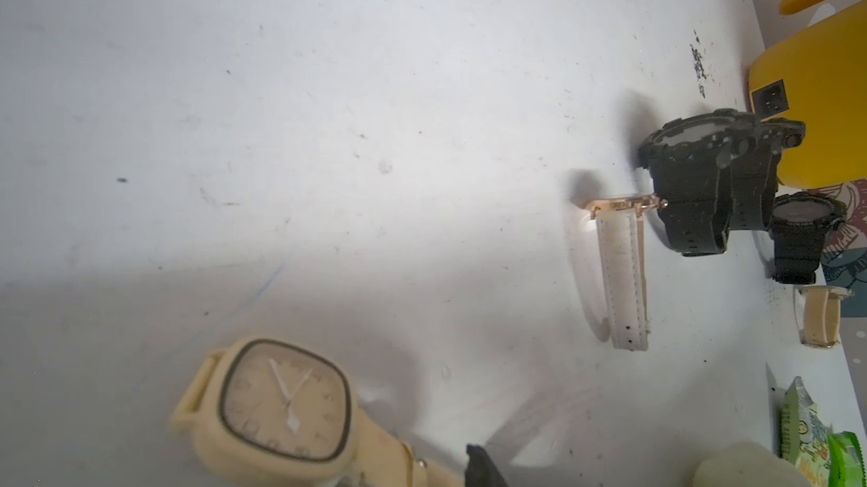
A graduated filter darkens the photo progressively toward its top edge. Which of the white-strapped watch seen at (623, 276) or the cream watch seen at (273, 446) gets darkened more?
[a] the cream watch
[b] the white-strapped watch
b
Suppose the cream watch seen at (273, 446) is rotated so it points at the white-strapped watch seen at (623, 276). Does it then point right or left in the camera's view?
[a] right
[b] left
a
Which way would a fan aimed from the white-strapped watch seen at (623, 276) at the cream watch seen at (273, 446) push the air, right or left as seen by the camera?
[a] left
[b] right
a
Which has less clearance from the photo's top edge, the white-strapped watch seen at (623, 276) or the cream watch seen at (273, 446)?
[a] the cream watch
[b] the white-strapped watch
b
